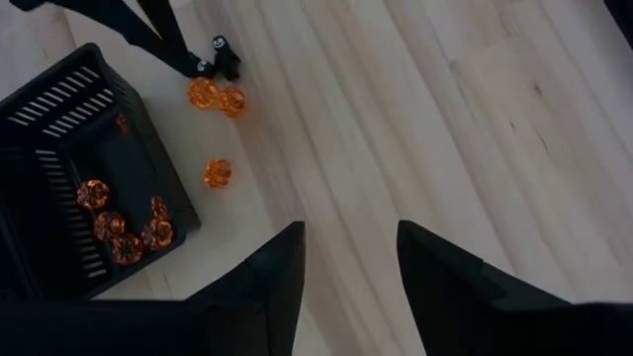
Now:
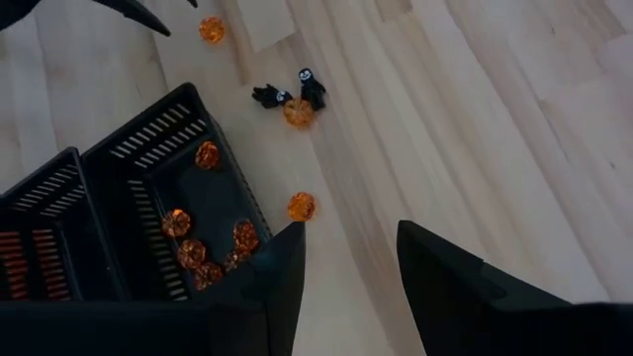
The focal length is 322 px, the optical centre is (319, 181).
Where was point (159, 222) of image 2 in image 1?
[74, 195]
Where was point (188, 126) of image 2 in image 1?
[101, 91]
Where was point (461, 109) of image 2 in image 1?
[376, 72]
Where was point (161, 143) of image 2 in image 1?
[72, 110]
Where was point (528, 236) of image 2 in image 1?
[436, 196]
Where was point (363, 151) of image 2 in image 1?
[281, 116]
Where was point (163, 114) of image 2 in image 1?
[67, 77]
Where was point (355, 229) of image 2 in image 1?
[273, 195]
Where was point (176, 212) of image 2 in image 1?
[91, 182]
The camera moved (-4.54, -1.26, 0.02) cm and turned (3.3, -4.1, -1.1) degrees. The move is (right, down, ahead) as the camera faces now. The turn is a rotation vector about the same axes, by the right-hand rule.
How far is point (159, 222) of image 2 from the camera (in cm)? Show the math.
In image 1: (74, 195)
Lens distortion: small
Without the rotation = (74, 195) rotated by (-3.3, 4.1, 1.1) degrees = (107, 208)
Shift in x = 107 - 159 = -52 px
Pixels from centre = 107 - 319 = -212 px
Depth = (focal length × move right - pixels from centre × move ahead) / shift = (322 × (-4.54) - (-212) × 0.02) / (-52) = (-1461.88 - (-4.24)) / (-52) = -1457.64 / (-52) = 28.0 cm
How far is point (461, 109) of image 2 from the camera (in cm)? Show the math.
In image 1: (376, 72)
Lens distortion: small
Without the rotation = (376, 72) rotated by (-3.3, 4.1, 1.1) degrees = (401, 92)
Shift in x = 401 - 461 = -60 px
Pixels from centre = 401 - 319 = 82 px
Depth = (focal length × move right - pixels from centre × move ahead) / shift = (322 × (-4.54) - 82 × 0.02) / (-60) = (-1461.88 - 1.64) / (-60) = -1463.52 / (-60) = 24.4 cm
